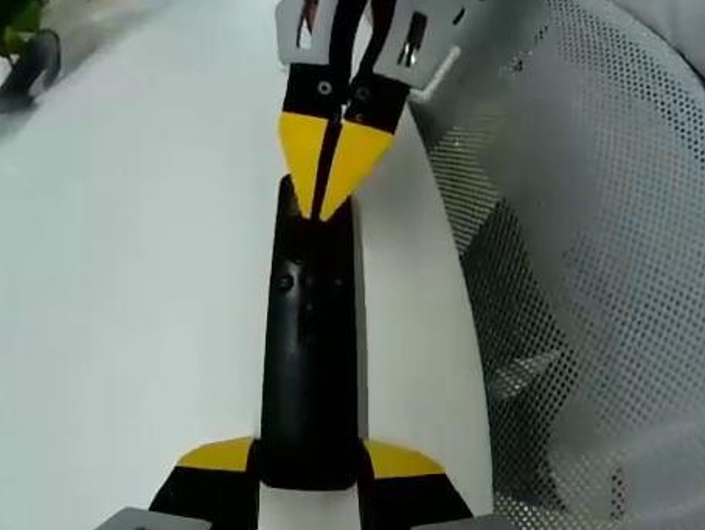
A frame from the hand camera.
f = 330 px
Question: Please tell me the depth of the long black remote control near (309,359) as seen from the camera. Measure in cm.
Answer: 12.3 cm, roughly.

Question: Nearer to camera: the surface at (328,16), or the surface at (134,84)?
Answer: Looks like the surface at (328,16).

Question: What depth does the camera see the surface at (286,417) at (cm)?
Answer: Roughly 11.1 cm from the viewpoint.

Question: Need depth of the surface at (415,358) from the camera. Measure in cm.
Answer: 14.1 cm, roughly.

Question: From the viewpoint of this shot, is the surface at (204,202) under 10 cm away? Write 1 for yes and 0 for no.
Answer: 0

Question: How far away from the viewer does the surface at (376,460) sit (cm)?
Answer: About 8.6 cm from the camera.

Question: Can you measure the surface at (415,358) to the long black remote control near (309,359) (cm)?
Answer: Just about 4.8 cm.

